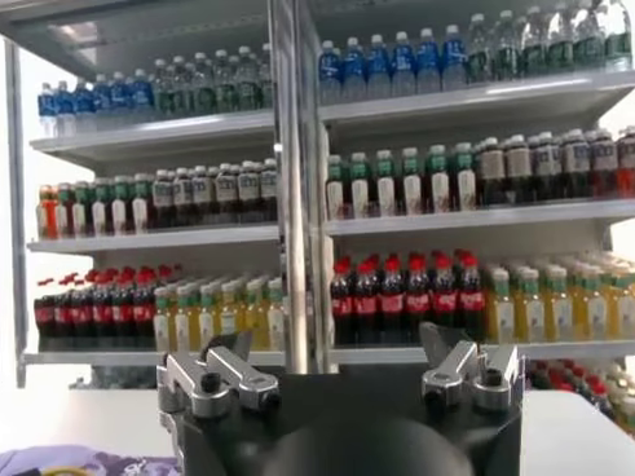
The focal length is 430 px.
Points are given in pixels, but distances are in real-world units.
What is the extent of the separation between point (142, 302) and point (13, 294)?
127.2cm

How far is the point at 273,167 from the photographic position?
1.284 metres

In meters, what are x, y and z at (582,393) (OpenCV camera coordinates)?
(0.682, 0.401, 1.075)

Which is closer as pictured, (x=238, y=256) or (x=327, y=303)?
(x=327, y=303)

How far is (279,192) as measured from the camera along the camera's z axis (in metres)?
1.111

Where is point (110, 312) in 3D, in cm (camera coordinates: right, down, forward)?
(-63.9, 23.0, 133.0)

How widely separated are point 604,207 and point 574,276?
18.8cm

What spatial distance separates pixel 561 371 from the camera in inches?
46.17

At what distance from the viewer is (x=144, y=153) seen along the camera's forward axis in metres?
1.566

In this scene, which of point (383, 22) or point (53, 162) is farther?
point (53, 162)

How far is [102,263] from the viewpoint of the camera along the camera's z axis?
171.7 centimetres

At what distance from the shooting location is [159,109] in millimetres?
1387

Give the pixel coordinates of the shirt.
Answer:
[51, 462]

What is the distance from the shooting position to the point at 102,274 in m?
1.484

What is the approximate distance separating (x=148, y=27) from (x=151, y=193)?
1.995 ft

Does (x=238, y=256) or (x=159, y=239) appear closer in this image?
(x=159, y=239)

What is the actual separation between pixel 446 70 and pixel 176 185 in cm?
87.2

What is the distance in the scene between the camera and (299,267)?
43.25 inches
